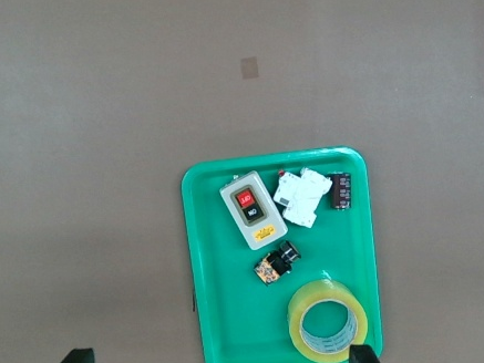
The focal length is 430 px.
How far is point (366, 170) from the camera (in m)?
0.607
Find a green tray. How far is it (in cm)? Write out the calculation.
Position in the image: (249, 348)
Endpoints: (194, 276), (374, 254)
Size in the image = sqrt((374 - 194)^2 + (276 - 254)^2) = 181 px
True size ≈ 26.3 cm
Distance = focal length * true size / size in the image = 430 * 26.3 / 181 = 62.5 cm
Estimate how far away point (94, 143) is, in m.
0.628
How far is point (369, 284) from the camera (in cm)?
63.2
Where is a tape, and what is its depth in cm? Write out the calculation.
Position in the image: (322, 349)
Endpoints: (297, 349), (352, 294)
Size in the image = sqrt((352 - 297)^2 + (349 - 294)^2) = 78 px
True size ≈ 11.1 cm
Distance = focal length * true size / size in the image = 430 * 11.1 / 78 = 61.2 cm
